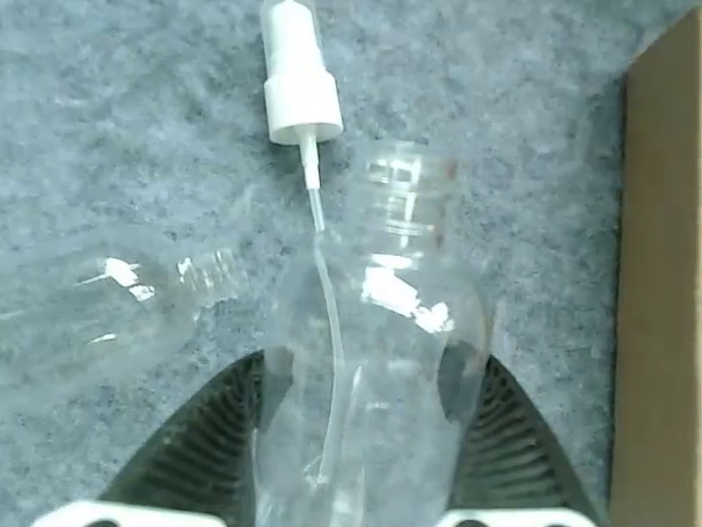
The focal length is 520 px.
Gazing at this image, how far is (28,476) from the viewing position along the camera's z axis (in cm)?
16.1

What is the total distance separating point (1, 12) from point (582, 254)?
206 mm

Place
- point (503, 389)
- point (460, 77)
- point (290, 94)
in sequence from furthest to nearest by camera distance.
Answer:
point (460, 77) → point (290, 94) → point (503, 389)

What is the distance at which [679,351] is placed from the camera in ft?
0.443

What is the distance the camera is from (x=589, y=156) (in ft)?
0.569

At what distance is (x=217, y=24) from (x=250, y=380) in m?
0.121

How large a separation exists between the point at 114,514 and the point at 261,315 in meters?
0.096

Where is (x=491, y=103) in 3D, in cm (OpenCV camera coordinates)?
(4.7, -5.3, 17.4)

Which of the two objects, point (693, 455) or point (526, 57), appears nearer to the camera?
point (693, 455)

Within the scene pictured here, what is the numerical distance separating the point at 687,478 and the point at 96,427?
165 mm

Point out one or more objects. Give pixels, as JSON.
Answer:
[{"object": "clear bottle", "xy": [379, 308]}]

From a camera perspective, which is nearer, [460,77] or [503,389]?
[503,389]

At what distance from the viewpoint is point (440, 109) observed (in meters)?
0.173

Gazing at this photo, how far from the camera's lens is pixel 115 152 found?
169mm

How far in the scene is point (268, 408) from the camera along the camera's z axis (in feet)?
0.377

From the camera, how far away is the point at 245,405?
10.7cm

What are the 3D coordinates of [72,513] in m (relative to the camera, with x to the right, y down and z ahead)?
(-0.038, 0.034, 0.072)

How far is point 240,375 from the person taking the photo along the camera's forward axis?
0.116m
